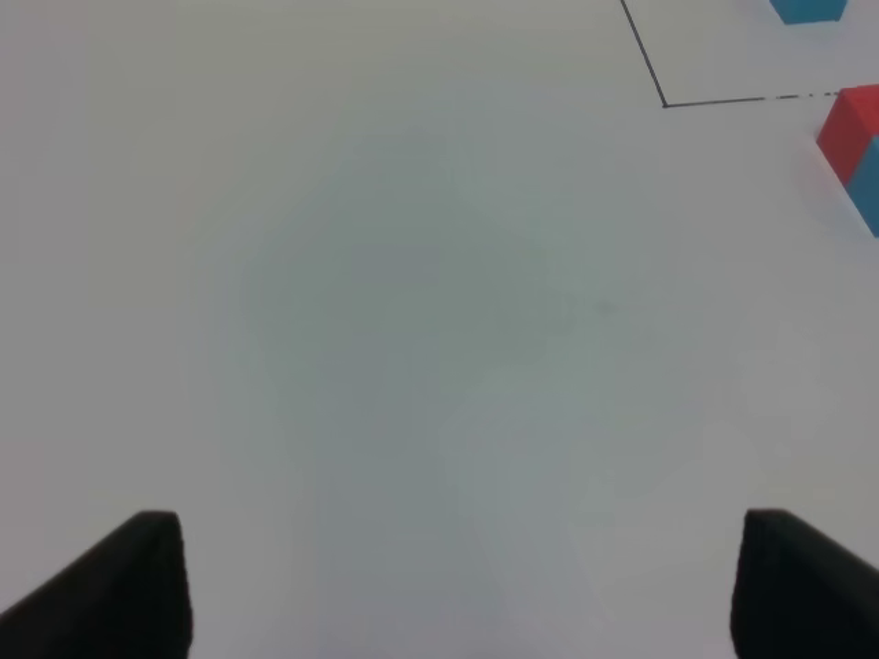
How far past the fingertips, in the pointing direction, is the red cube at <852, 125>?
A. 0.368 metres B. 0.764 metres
A. 0.368 metres
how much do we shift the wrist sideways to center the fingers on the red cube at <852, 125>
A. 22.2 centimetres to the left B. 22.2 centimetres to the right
B. 22.2 centimetres to the right
